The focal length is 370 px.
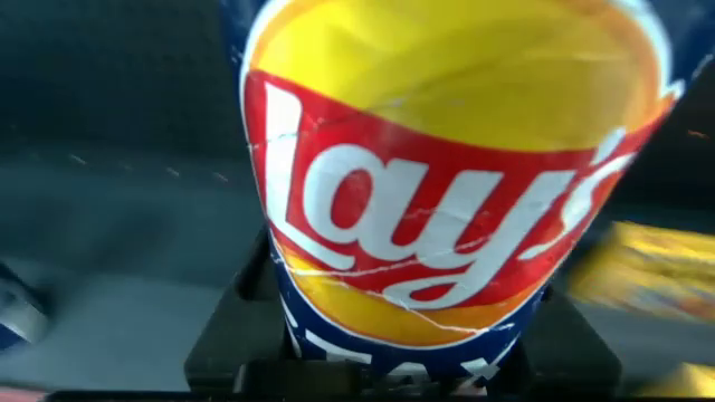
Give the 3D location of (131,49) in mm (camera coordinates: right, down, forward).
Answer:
(-256, -170, 420)

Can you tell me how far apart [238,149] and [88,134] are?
222mm

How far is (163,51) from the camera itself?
1.369ft

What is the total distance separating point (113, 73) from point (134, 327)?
0.994 feet

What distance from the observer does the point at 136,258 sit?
1.446ft

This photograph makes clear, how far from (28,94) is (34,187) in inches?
5.02

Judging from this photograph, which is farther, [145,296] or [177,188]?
[177,188]

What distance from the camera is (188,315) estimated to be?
39.5 centimetres

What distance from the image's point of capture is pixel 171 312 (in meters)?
0.40

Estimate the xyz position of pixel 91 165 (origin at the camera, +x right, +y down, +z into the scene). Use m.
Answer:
(-0.390, -0.046, 0.541)

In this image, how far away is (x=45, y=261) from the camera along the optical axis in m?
0.43

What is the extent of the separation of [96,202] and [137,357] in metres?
0.24

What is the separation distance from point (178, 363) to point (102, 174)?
324mm

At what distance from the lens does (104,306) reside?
0.40m

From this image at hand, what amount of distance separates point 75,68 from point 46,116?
116 millimetres

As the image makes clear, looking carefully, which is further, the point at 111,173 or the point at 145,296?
the point at 111,173

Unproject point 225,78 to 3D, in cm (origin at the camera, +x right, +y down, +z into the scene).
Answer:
(-15.2, -14.0, 43.3)

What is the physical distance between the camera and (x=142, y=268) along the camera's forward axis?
432mm

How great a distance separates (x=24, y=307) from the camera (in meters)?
0.35

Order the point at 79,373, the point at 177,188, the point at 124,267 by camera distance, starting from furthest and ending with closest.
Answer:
the point at 177,188
the point at 124,267
the point at 79,373

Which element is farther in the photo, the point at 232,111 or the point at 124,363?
the point at 232,111

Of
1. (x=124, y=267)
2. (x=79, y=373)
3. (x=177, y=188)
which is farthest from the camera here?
(x=177, y=188)

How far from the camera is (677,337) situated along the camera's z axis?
341 mm
